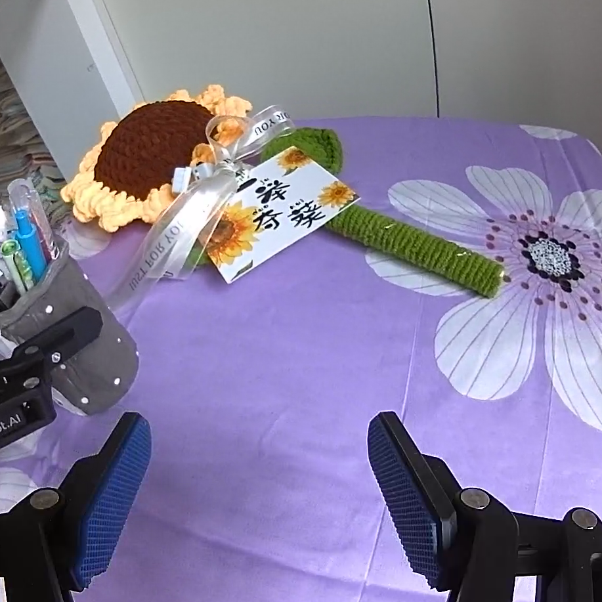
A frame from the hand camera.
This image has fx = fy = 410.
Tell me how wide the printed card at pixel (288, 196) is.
about 105 millimetres
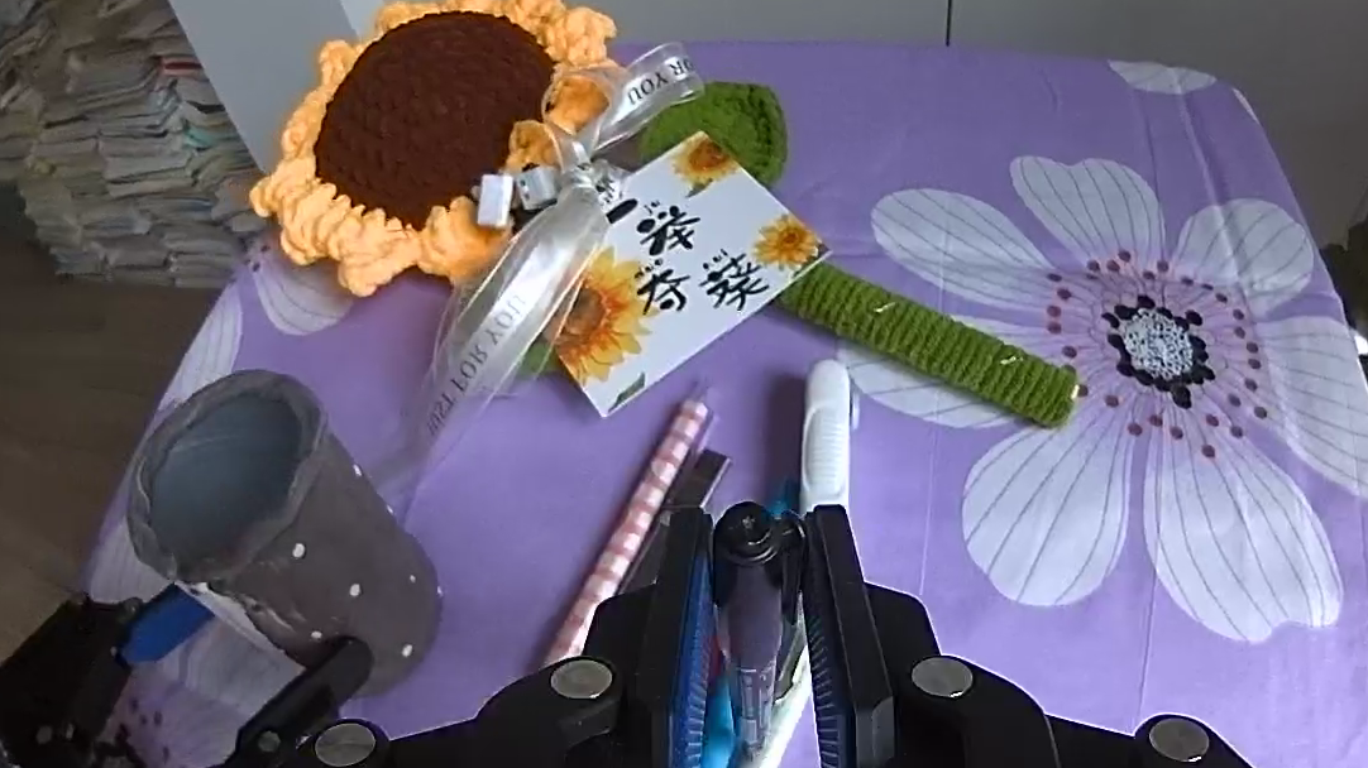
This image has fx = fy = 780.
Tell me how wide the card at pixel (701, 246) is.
about 107 millimetres
